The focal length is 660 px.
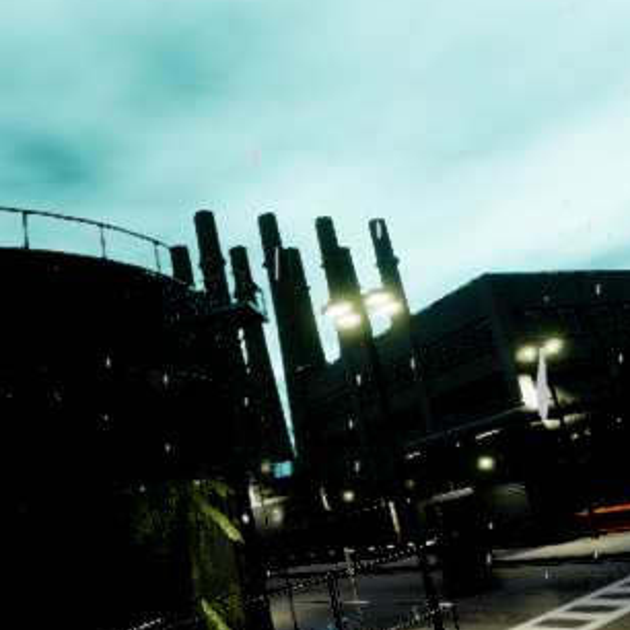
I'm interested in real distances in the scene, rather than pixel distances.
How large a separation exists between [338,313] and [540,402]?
56.3 ft

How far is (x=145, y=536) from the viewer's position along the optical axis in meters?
16.3

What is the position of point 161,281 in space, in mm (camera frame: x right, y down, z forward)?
(-4468, -959, 20025)

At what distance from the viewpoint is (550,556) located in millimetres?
28873

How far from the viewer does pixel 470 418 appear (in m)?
39.3

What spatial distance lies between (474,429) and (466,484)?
506 centimetres

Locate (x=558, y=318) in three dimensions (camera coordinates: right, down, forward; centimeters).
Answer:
(1512, 30, 3943)

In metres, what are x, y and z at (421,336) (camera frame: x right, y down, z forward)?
(7.18, 1.54, 43.05)

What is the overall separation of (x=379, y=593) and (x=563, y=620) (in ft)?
48.4

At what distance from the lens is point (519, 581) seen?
2653cm

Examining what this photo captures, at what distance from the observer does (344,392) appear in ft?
170

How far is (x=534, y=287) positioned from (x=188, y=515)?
1107 inches

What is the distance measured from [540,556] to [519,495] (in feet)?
23.6

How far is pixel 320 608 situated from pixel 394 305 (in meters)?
19.6

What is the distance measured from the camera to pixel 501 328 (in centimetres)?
3650

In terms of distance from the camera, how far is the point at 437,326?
41.6m

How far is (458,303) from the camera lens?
3983 centimetres

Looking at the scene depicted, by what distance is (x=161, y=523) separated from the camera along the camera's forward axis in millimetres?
16758
